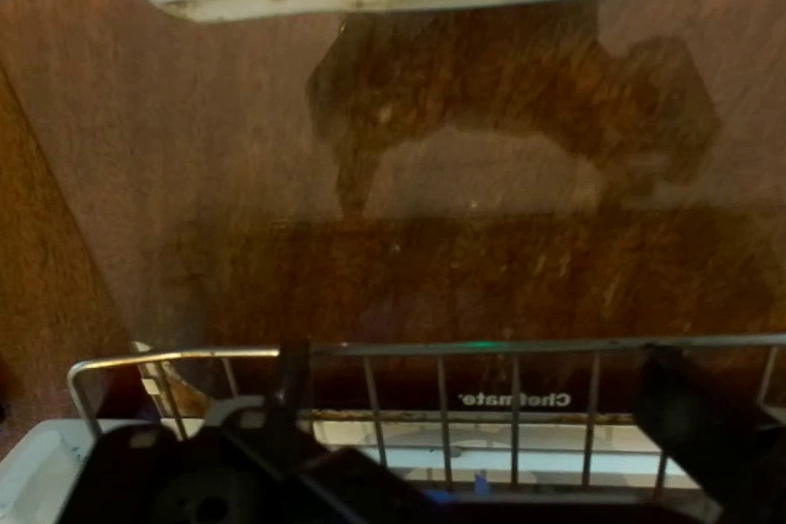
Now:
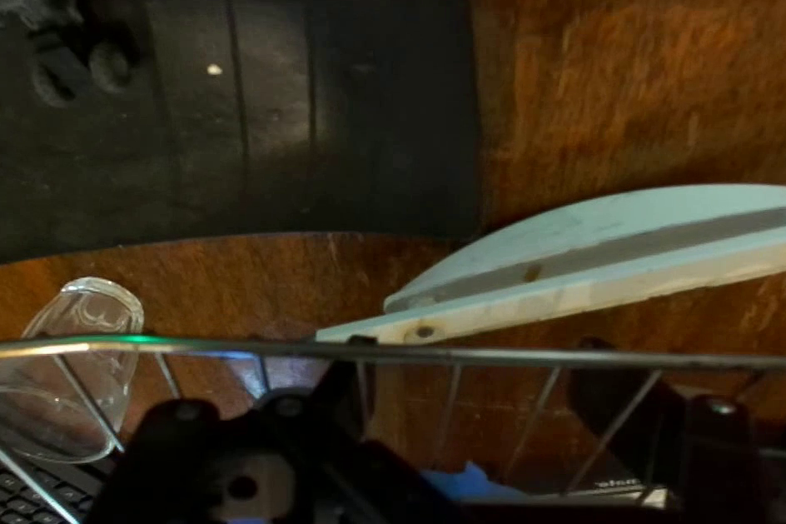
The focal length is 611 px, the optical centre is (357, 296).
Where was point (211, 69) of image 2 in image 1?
out of view
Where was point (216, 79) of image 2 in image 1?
out of view
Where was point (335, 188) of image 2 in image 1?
out of view
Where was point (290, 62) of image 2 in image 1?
out of view
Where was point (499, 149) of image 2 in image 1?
out of view
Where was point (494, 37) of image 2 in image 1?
out of view
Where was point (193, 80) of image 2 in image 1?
out of view
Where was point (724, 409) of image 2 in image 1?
on the gripper
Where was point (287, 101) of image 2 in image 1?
out of view
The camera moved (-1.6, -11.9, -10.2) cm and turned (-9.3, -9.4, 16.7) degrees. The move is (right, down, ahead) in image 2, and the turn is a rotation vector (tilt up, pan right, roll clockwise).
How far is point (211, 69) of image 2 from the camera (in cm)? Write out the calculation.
In image 1: out of view, so can't triangulate
Estimated depth: about 17.4 cm
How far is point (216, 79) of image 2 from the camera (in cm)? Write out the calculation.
In image 1: out of view, so can't triangulate
Estimated depth: about 17.6 cm
